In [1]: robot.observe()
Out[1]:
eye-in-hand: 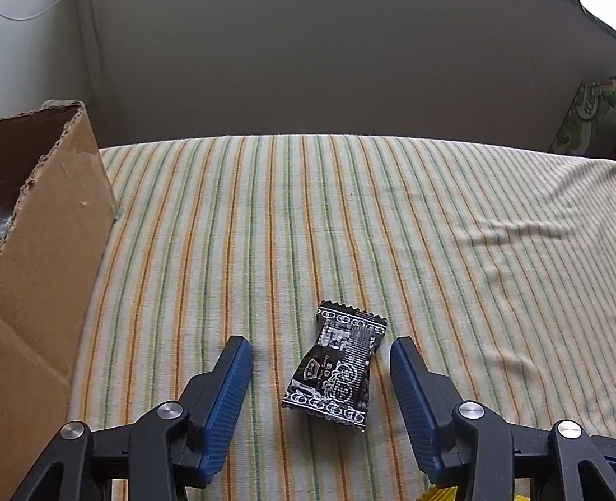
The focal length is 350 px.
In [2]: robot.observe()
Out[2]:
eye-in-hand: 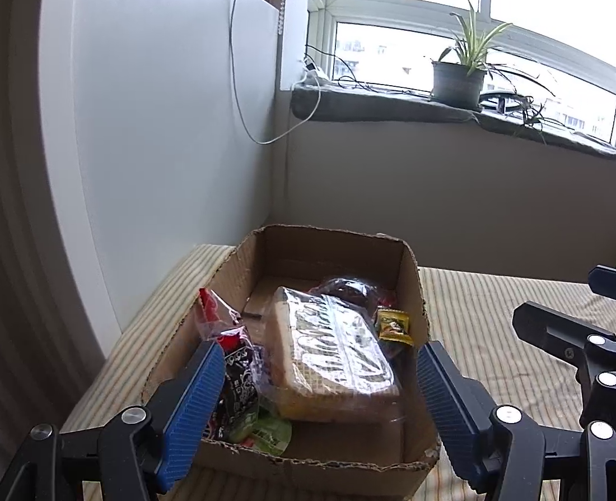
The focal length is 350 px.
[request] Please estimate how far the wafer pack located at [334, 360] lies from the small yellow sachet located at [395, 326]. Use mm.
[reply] 75
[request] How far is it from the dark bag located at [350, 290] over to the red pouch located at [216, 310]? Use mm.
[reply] 134
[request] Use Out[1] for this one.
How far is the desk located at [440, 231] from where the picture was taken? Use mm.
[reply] 172
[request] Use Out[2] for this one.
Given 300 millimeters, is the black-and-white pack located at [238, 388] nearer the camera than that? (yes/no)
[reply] yes
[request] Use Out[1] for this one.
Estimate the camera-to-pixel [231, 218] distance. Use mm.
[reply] 166
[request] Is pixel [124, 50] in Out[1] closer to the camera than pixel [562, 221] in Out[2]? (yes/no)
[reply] yes
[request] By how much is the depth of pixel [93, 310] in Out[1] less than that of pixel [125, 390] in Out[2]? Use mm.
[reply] 112
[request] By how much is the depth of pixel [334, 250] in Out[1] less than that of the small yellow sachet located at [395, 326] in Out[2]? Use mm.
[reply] 110
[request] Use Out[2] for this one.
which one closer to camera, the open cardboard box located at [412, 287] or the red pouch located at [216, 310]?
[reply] red pouch
